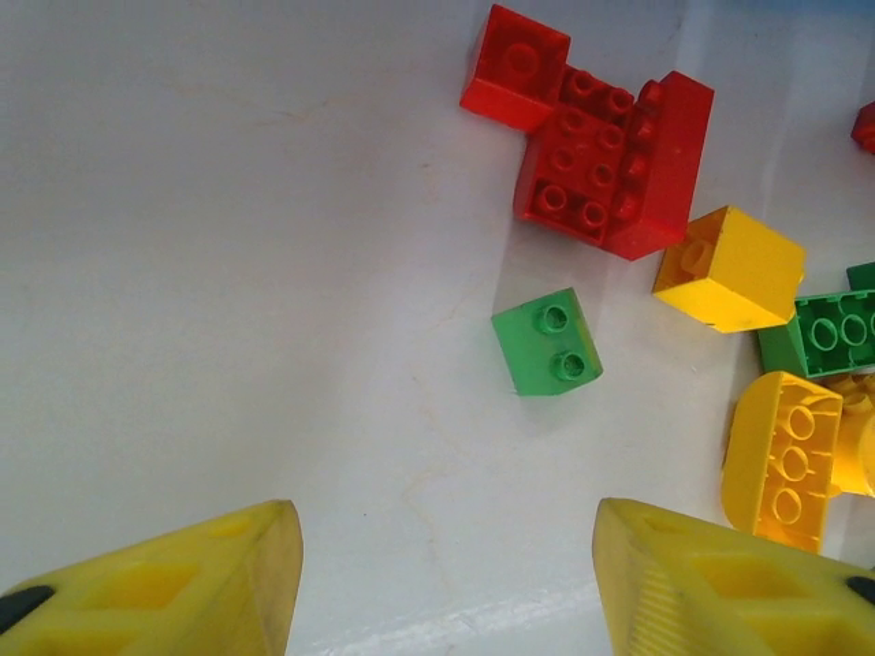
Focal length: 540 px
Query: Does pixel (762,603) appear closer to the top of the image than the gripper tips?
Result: no
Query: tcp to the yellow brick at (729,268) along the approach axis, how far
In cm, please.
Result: 11.3 cm
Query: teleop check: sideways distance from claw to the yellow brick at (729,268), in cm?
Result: 10.2 cm to the right
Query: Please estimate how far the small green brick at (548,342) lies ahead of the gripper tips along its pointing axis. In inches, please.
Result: 3.3 in
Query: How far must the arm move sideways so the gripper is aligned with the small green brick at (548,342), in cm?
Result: 3.3 cm to the right
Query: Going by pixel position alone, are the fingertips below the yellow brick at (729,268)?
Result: yes
